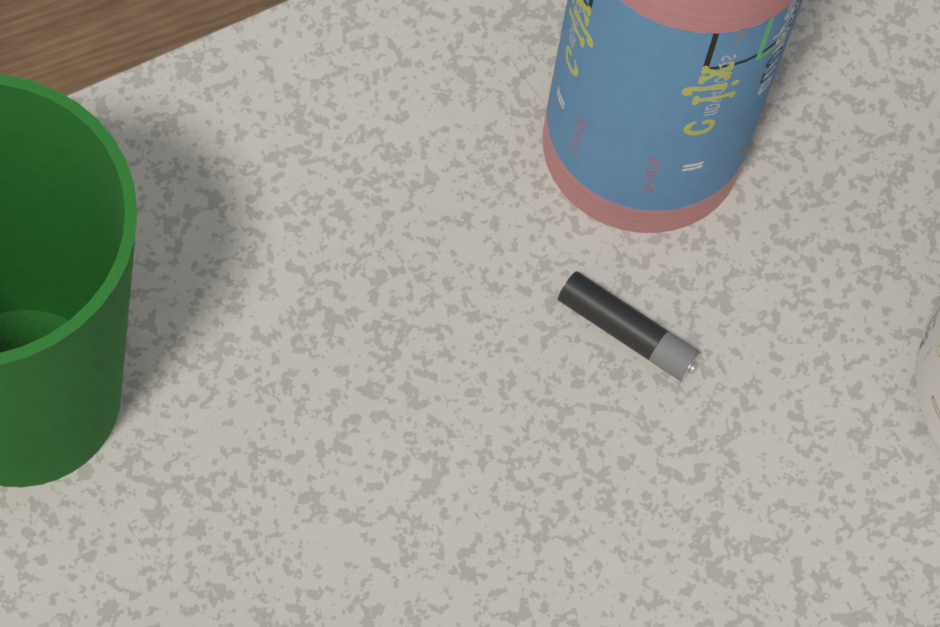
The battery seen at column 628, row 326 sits 26.3 inches from the camera.
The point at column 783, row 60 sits 28.3 inches from the camera.
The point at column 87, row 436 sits 24.7 inches from the camera.
